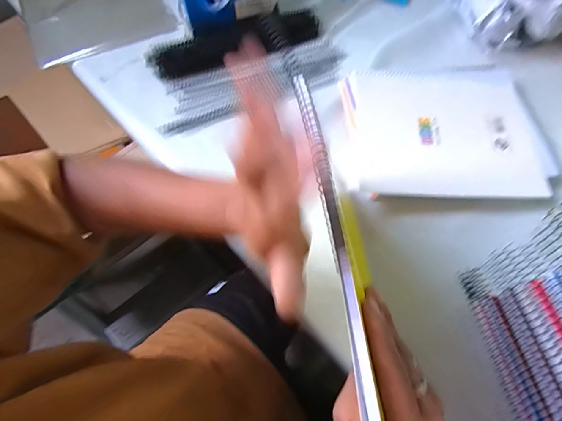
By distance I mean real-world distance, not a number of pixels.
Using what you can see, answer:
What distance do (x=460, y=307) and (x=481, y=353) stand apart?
0.051m

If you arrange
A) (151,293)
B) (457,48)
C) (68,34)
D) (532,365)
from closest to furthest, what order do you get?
(532,365) < (457,48) < (68,34) < (151,293)

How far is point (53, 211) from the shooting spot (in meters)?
0.265

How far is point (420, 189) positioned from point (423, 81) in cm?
18.1

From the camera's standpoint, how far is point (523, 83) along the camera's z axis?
50.3cm

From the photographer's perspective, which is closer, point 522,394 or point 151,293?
point 522,394

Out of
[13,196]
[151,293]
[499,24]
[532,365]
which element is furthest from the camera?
[151,293]

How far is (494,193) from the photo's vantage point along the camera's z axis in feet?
1.332

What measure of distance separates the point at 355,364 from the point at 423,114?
0.391 metres

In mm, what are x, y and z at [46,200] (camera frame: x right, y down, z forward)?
(-169, -7, 265)

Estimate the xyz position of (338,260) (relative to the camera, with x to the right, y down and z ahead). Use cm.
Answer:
(3.7, 3.1, 20.8)

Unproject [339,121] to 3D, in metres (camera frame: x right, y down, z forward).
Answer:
(0.092, -0.134, 0.507)

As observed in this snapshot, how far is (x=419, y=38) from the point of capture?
0.588m

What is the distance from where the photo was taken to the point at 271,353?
53.9cm

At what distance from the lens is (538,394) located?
0.927ft

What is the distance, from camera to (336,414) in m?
0.213

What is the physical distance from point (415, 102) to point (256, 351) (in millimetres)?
433

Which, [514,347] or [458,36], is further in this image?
[458,36]

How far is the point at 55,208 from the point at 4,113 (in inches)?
25.81

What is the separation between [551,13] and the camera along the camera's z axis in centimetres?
50.4

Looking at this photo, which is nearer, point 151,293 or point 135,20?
point 135,20

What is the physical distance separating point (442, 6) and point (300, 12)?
0.886 ft

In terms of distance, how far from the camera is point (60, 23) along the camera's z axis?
0.654 m
